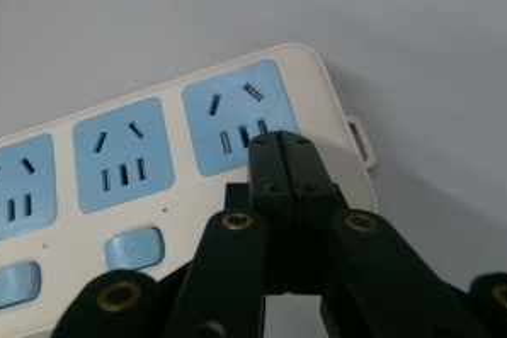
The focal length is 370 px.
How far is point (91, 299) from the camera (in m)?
0.06
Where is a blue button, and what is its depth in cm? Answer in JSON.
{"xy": [12, 282], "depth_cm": 11.5}
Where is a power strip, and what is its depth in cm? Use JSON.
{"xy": [87, 196], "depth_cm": 12.0}
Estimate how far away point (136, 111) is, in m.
0.13
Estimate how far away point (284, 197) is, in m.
0.07
